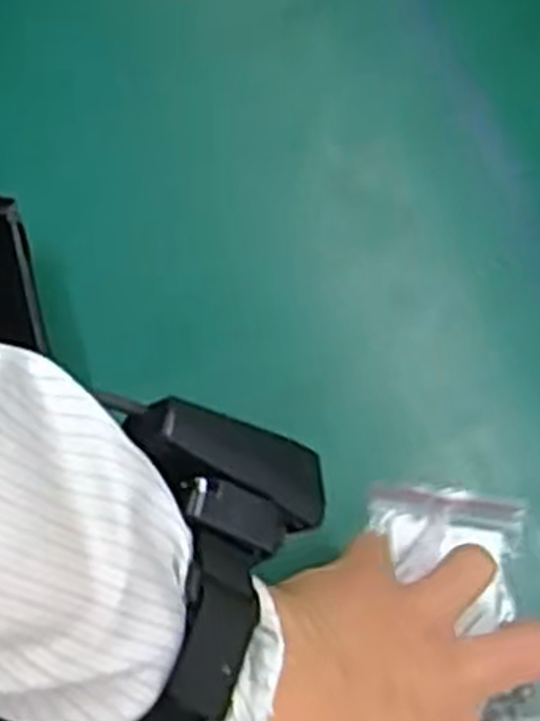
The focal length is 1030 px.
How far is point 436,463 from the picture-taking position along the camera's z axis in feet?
1.604

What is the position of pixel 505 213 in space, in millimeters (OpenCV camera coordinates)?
(120, -75, 522)

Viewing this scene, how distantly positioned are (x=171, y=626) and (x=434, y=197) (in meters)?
0.291

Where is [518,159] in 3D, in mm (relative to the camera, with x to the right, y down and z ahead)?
(130, -105, 532)

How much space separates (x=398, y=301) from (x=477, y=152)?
0.095 meters

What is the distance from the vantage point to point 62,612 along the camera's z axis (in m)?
0.282

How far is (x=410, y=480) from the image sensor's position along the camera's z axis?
1.586ft

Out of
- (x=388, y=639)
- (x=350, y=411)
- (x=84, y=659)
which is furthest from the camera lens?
(x=350, y=411)

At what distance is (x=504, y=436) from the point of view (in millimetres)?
500

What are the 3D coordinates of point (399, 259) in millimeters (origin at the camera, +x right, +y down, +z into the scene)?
(65, -51, 512)

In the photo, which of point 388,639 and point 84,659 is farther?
point 388,639

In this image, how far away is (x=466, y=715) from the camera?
39.2 cm

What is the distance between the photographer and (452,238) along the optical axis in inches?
20.25

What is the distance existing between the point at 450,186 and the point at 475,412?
0.116m

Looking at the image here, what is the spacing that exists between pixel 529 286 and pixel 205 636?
278 mm

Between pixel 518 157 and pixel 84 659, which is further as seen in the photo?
pixel 518 157

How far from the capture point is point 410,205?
51.9cm

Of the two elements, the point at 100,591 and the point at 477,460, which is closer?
the point at 100,591

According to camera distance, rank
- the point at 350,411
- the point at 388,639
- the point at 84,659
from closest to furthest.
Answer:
the point at 84,659 → the point at 388,639 → the point at 350,411

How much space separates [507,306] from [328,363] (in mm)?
96

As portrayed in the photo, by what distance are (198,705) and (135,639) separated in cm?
2.8

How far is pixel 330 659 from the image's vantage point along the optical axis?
0.351 meters

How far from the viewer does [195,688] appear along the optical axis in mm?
302
